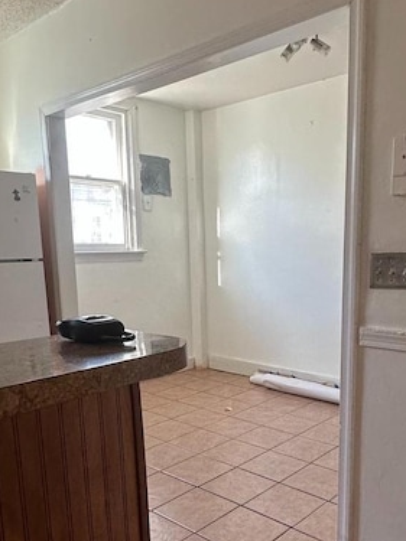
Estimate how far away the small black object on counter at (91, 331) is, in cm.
97.9
